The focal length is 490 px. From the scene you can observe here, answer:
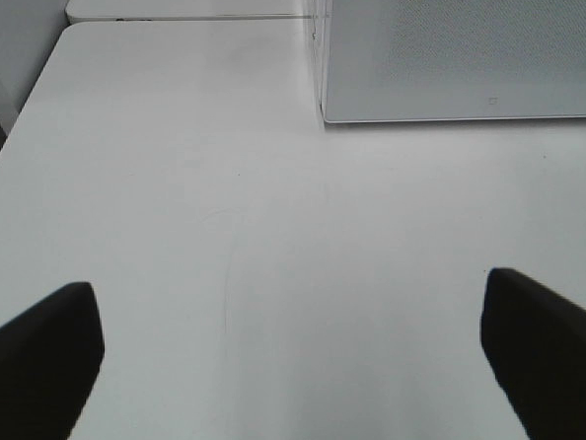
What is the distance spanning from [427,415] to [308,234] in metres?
0.18

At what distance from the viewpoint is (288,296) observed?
0.41m

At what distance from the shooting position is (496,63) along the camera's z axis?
0.49m

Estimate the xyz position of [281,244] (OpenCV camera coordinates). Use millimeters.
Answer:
(-10, 22, 448)

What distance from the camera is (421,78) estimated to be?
19.46 inches

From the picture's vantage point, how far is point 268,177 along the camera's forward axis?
502mm

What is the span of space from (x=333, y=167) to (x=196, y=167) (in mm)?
145

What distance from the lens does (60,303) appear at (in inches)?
4.13

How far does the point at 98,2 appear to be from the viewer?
72.7cm

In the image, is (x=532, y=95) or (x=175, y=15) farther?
(x=175, y=15)

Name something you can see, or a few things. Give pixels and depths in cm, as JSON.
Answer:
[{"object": "microwave", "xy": [453, 56], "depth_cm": 47.6}]

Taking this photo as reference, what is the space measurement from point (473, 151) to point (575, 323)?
46.2cm

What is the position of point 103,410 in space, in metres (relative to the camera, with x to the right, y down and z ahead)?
(-0.136, 0.136, 0.357)

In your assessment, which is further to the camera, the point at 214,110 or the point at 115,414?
the point at 214,110

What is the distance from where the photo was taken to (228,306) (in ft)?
1.34

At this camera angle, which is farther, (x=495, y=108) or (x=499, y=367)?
(x=495, y=108)

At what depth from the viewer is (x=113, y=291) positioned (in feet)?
1.38
